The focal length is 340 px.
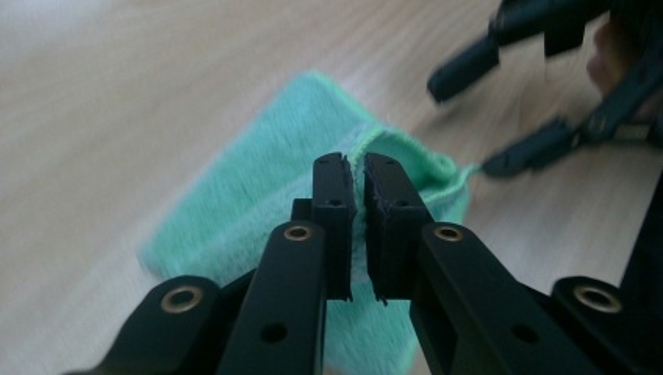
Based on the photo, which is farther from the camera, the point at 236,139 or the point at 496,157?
the point at 236,139

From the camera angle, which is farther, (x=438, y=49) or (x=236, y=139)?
(x=438, y=49)

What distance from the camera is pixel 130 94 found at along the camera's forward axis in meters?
0.185

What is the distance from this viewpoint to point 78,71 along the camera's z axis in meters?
0.183

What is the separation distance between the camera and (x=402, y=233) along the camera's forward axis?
0.275 ft

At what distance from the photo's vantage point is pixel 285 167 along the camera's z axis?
18.2cm

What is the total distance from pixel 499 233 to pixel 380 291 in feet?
0.470

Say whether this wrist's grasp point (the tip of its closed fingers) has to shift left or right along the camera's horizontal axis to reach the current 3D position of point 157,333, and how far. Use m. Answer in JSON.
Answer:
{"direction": "left", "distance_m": 0.033}

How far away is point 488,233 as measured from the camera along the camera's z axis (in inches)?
7.88

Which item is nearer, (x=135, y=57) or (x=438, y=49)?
(x=135, y=57)

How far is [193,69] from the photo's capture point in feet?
0.646

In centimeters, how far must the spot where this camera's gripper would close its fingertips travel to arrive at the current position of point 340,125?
8.9

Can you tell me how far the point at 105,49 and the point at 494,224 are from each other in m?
0.248

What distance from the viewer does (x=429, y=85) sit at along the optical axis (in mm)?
187

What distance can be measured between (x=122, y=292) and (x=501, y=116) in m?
0.245

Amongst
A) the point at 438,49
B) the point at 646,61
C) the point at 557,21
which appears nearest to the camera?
the point at 646,61

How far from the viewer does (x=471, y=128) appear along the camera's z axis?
0.223m

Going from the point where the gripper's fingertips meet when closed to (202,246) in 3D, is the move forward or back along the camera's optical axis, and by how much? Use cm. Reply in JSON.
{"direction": "forward", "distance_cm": 5.4}

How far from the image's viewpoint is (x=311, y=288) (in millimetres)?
62

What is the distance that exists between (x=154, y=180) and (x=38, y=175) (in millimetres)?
52

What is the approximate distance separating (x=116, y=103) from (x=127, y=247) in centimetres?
7.9

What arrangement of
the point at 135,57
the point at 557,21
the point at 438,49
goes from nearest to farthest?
1. the point at 557,21
2. the point at 135,57
3. the point at 438,49

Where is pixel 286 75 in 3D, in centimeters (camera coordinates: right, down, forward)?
(-2.8, -6.9, 20.8)

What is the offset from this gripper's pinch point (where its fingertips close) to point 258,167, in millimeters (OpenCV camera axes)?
(-43, -6, 72)

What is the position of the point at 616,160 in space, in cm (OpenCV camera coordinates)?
(20.3, -2.0, 23.9)

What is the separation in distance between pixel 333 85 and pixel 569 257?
17.7 cm

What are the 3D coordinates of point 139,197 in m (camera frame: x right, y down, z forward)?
(-0.095, 0.005, 0.168)
